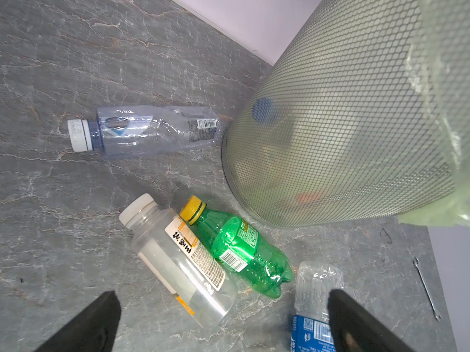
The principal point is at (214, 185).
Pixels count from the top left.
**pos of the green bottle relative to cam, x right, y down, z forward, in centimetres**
[1.6, 6.2, 24.7]

